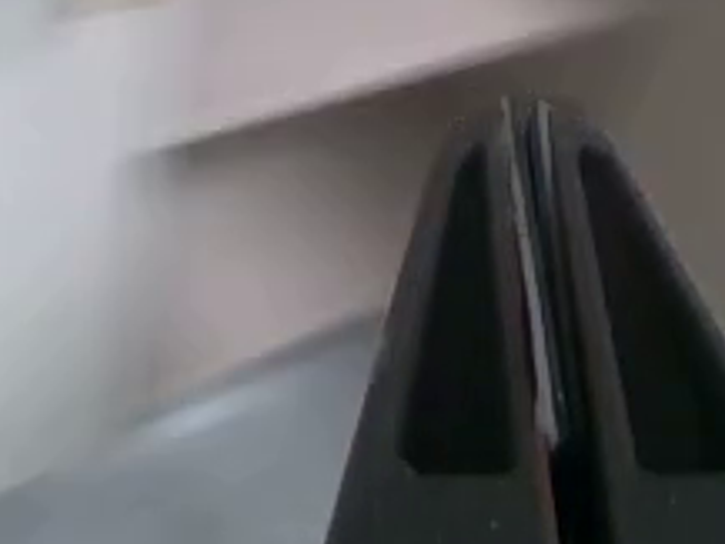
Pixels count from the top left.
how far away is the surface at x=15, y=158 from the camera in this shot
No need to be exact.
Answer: It's roughly 43 centimeters from the lens.
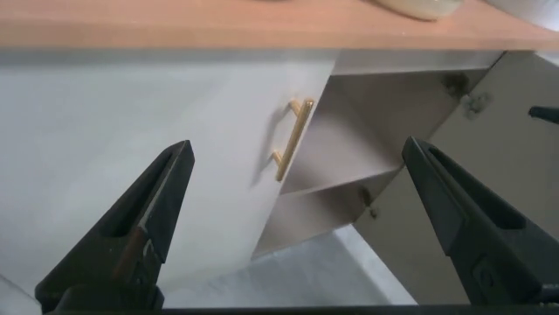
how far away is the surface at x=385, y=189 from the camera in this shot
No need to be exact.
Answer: It's roughly 76 centimeters from the lens.
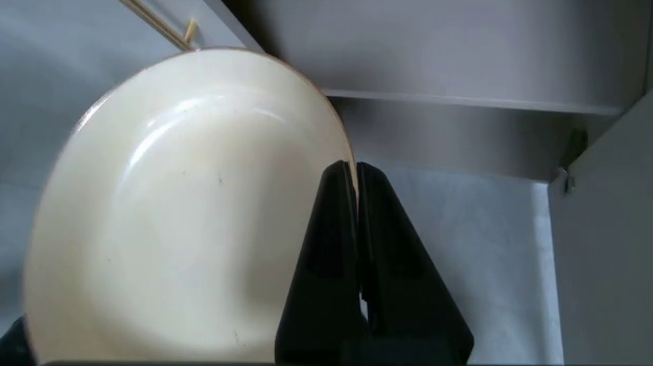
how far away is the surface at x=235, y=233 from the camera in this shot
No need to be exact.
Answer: It's roughly 15 centimeters from the lens.
